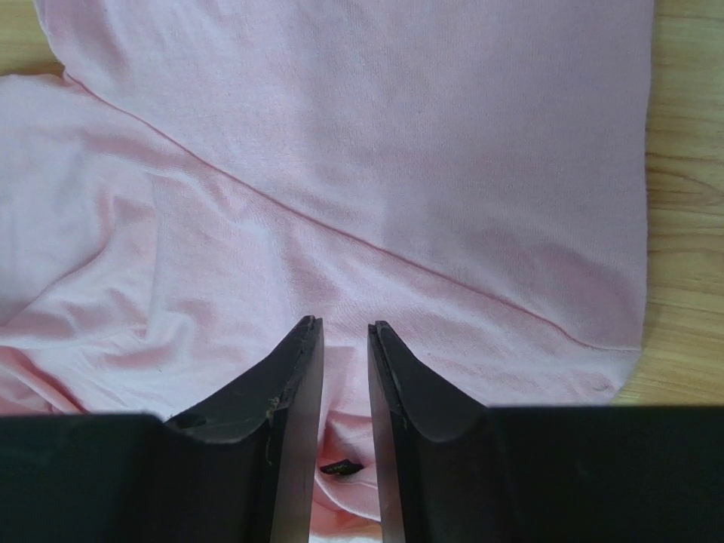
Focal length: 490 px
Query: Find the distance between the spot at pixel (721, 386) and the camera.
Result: 15.2 centimeters.
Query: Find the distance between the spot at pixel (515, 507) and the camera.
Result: 3.1 centimeters.
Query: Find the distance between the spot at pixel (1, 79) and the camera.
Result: 19.5 centimeters.
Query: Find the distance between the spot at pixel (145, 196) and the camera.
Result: 20.5 centimeters.
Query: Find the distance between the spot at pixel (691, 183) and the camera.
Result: 12.2 centimeters.
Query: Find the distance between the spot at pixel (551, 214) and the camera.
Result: 14.0 centimeters.
